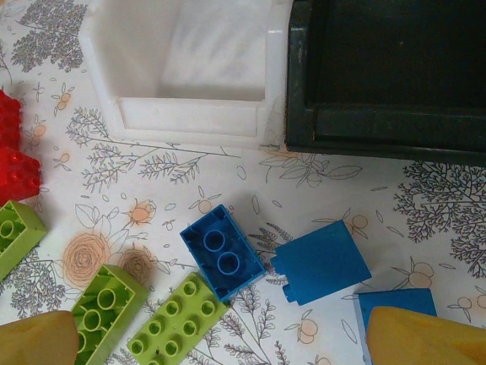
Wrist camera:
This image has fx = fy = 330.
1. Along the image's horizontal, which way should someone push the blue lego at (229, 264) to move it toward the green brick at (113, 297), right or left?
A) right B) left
B
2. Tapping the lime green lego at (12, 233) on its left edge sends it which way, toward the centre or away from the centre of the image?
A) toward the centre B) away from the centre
A
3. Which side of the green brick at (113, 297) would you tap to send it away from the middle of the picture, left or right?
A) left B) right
B
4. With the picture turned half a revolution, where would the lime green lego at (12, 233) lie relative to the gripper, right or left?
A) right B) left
A
